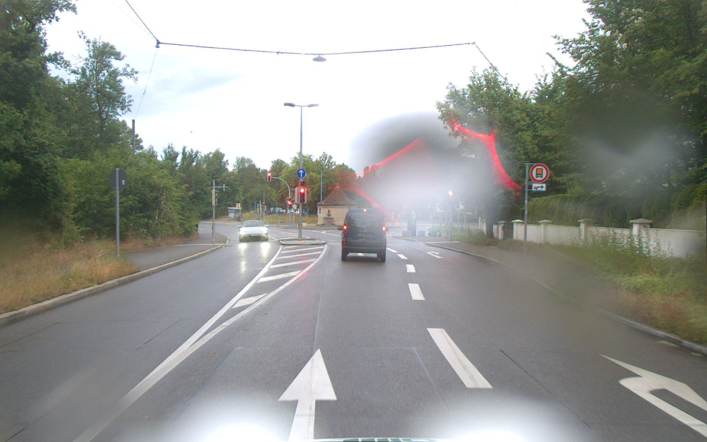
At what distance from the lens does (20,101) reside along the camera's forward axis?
73.5 feet

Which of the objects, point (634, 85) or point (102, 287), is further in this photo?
point (634, 85)

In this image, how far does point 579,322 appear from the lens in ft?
30.5

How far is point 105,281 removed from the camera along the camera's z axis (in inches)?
548

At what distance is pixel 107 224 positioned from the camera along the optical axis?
2898 cm

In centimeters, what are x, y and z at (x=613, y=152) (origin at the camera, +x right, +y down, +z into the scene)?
(841, -204, 1966)

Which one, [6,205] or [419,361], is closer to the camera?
[419,361]

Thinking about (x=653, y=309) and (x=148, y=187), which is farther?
(x=148, y=187)

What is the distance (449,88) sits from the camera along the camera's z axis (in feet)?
108

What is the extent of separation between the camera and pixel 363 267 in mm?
18352

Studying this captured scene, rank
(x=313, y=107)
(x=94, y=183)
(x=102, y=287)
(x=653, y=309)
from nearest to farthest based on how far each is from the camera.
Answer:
(x=653, y=309) < (x=102, y=287) < (x=94, y=183) < (x=313, y=107)

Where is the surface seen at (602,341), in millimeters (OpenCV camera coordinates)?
(3149, 1532, 7701)

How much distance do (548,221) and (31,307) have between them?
826 inches

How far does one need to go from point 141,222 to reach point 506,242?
18.9 metres

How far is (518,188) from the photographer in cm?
3648

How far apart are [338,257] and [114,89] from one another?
33737 mm

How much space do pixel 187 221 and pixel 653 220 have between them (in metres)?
33.4

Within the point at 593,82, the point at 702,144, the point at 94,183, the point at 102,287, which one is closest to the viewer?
the point at 102,287

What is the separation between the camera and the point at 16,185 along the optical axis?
852 inches

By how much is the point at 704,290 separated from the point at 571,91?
46.0 feet

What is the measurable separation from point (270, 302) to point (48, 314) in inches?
153

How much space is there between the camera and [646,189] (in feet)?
62.8

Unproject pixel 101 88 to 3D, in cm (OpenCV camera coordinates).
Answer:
(-1935, -924, 4456)
